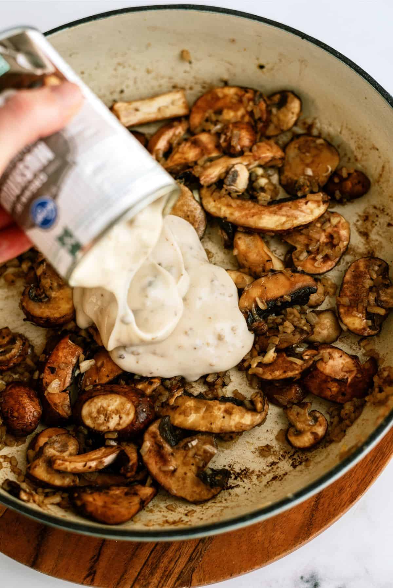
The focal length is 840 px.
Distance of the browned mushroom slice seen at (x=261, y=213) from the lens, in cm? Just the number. 44
